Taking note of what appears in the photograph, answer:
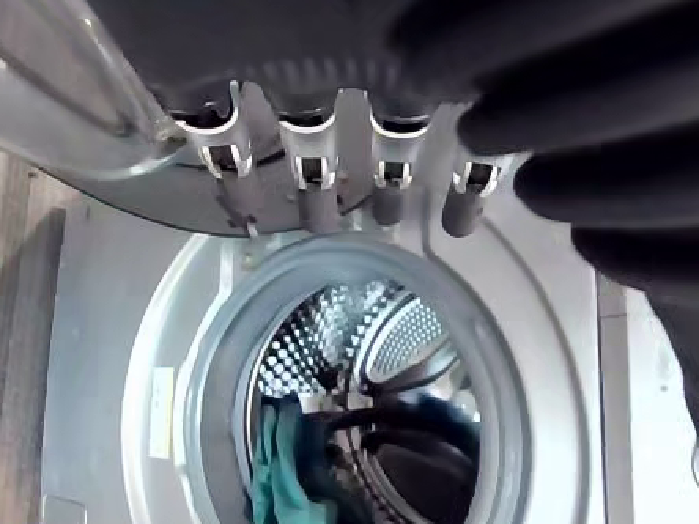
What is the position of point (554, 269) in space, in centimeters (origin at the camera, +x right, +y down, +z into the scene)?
(14.3, 0.6, 31.7)

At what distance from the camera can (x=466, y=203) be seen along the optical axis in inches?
6.90

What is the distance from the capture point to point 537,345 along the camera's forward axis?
0.317 m

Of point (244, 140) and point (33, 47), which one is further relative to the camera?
point (33, 47)

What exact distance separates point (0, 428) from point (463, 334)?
56.6 centimetres

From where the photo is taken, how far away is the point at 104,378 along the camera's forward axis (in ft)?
1.884

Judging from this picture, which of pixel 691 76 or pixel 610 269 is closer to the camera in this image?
pixel 691 76

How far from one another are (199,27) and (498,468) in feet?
1.082

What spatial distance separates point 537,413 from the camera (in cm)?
31.1

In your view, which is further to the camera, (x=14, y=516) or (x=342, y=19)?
(x=14, y=516)

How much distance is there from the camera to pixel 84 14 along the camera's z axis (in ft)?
0.783

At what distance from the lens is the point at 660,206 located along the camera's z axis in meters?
0.061

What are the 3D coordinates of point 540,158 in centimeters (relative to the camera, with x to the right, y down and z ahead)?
(3.2, -1.8, 7.8)

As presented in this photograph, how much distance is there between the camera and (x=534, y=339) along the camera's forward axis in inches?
12.57

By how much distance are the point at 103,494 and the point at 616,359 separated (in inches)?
21.74

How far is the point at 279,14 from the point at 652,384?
11.88 inches

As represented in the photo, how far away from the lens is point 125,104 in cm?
28.0
